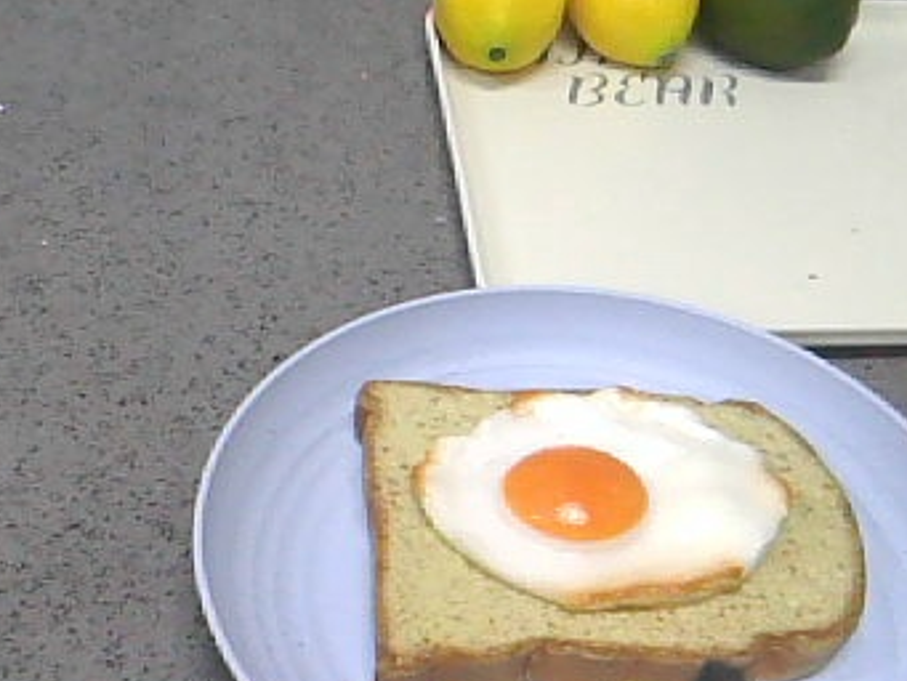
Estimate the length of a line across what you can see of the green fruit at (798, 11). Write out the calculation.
True size ≈ 6.8 cm
Edges: (700, 11), (857, 11)
Apparent size = 857 - 700 = 157 px
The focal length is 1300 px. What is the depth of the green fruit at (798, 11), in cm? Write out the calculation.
Depth = focal length × true size / apparent size = 1300 × 6.8 / 157 = 56.3 cm
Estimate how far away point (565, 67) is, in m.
0.60
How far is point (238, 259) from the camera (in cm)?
49.5
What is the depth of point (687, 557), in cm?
35.6
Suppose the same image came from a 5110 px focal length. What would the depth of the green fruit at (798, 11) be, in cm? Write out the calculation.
Depth = focal length × true size / apparent size = 5110 × 6.8 / 157 = 221.3 cm
